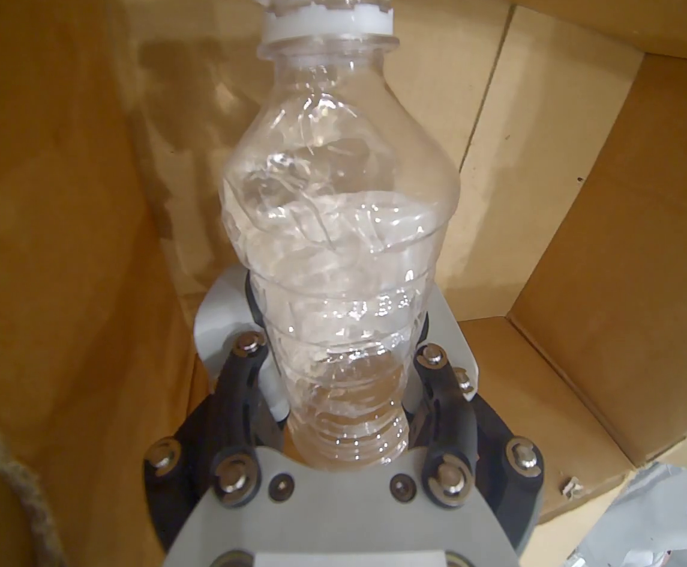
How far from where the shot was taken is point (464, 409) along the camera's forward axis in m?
0.07

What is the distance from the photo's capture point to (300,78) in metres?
0.07

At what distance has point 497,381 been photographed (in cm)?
22.1

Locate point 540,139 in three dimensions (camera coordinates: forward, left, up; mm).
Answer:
(177, -126, 93)

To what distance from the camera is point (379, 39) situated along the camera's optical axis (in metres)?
0.07

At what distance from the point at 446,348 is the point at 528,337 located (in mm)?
215

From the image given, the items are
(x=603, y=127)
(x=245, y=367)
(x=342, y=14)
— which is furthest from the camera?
(x=603, y=127)

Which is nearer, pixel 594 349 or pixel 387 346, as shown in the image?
pixel 387 346

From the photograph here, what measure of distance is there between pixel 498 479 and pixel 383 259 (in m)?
0.06

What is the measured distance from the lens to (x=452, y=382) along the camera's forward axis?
0.273 ft

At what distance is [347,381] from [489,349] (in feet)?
0.64

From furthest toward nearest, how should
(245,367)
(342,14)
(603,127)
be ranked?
(603,127) > (245,367) > (342,14)

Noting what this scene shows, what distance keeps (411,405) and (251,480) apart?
55mm

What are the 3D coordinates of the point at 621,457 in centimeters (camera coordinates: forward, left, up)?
(18.4, -19.8, -12.4)

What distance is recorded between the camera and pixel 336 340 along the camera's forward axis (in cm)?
9.0

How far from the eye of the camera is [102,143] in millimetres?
99

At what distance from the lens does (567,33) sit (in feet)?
0.46

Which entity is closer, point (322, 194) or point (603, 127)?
point (322, 194)

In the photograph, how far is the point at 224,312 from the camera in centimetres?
10.3

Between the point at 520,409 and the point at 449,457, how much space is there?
7.35 inches

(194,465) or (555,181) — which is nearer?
(194,465)

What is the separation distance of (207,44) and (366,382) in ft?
0.48

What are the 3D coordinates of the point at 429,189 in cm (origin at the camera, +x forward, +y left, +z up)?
(7.7, -2.3, 2.5)
